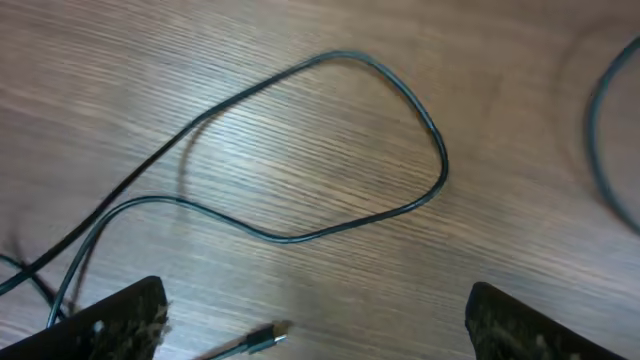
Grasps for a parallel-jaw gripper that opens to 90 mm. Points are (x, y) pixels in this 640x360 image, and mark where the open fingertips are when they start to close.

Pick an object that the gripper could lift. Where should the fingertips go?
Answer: [[164, 120], [198, 154]]

